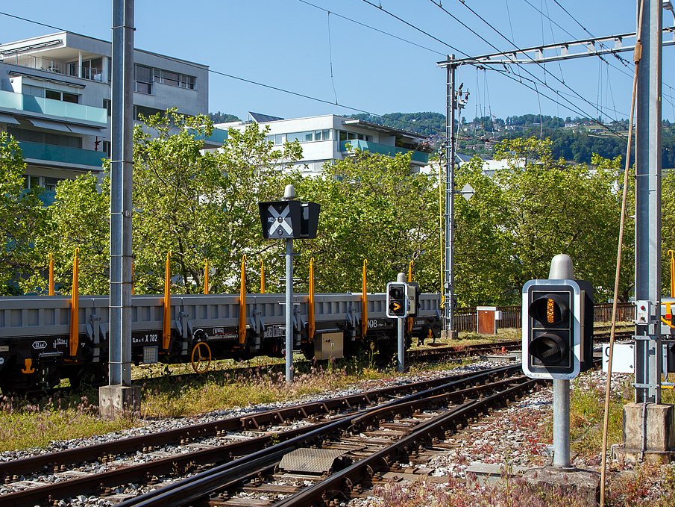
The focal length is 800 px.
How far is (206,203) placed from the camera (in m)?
25.4

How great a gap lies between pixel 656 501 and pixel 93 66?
5340cm

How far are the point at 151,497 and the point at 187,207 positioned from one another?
18.7 m

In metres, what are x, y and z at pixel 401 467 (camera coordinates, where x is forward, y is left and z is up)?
(9.13, -0.72, -2.41)

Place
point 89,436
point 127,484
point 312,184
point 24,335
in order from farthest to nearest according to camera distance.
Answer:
point 312,184, point 24,335, point 89,436, point 127,484

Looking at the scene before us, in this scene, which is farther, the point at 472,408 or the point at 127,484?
the point at 472,408

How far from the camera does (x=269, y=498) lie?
747 centimetres

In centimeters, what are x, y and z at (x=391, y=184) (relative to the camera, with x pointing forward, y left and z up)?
(3974, -264, 340)

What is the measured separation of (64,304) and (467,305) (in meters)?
30.7

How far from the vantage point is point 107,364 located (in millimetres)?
14140

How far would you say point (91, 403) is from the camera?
12811mm

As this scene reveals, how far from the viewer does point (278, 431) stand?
10.9 meters

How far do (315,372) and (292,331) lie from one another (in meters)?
1.08

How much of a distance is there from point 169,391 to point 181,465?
20.0 ft

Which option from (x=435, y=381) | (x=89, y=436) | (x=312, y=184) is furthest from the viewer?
(x=312, y=184)

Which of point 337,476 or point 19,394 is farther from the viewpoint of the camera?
point 19,394

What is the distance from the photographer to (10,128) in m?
47.6

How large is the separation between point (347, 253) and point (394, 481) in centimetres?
2235

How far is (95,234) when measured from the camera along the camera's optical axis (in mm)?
26387

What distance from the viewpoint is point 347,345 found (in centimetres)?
2091

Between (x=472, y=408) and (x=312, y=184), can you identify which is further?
(x=312, y=184)

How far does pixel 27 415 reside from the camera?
10.9 m

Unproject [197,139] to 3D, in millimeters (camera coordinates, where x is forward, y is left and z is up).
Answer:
(26644, 4702, 3826)
